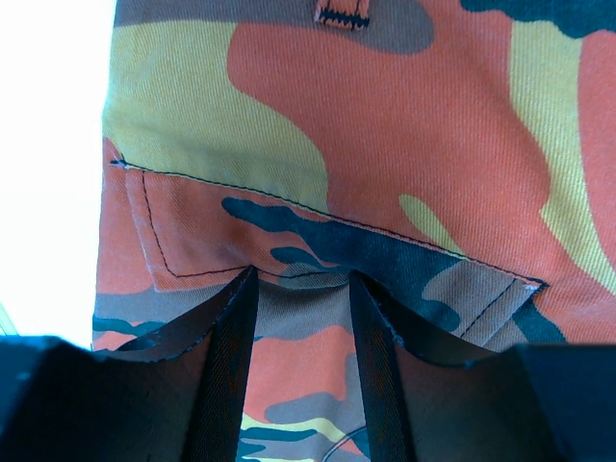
the spot at pixel column 489, row 225 vs the spot at pixel column 156, row 437, which is further away
Options: the spot at pixel column 489, row 225 | the spot at pixel column 156, row 437
the spot at pixel column 489, row 225
Tell me the distance from the viewpoint to the spot at pixel column 559, row 139.
Options: 8 cm | 2 cm | 14 cm | 4 cm
8 cm
Figure out whether the spot at pixel column 480, row 317 or the spot at pixel column 120, row 322 is nearer the camera.
Options: the spot at pixel column 480, row 317 | the spot at pixel column 120, row 322
the spot at pixel column 480, row 317
What's the range from the camera to the spot at pixel column 307, row 315?
Options: 10 cm | 15 cm
15 cm
What's the distance between the spot at pixel column 559, row 139 and the spot at pixel column 480, row 317?
Options: 6 cm | 1 cm | 3 cm | 13 cm
6 cm
the spot at pixel column 105, row 277 further than 40 cm from cam
Options: Yes | No
No
Kindly provide the distance between the spot at pixel column 120, row 322 and the spot at pixel column 307, row 315.
Options: 9 cm | 5 cm | 2 cm | 1 cm
9 cm
